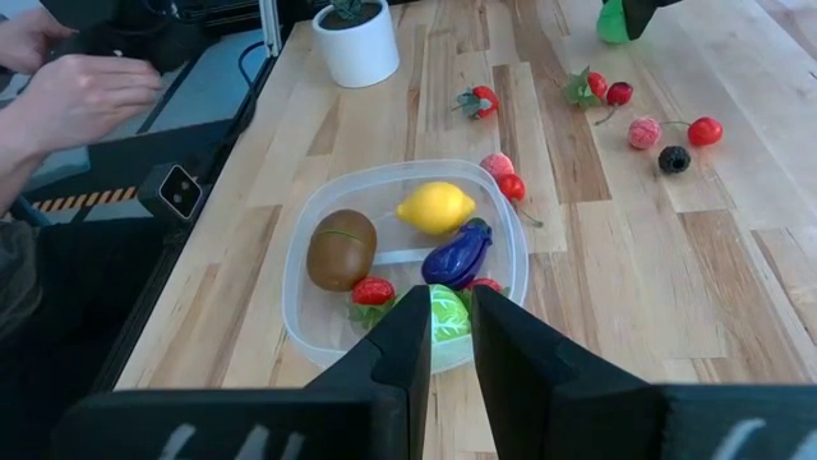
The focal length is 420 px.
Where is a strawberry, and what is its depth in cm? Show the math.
Pixel: (373, 293)
Edges: (352, 290), (393, 290)
Size in the image = 393 - 352 = 41 px
Physical size ≈ 3.0 cm
Depth = focal length · physical size / size in the image = 420 · 3.0 / 41 = 30.7 cm
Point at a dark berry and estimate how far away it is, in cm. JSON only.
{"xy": [673, 159], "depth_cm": 34.3}
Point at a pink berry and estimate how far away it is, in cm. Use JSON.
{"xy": [645, 128], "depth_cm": 36.8}
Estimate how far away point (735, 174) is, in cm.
33.9
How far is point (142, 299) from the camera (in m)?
0.374
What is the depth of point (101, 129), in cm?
38.1
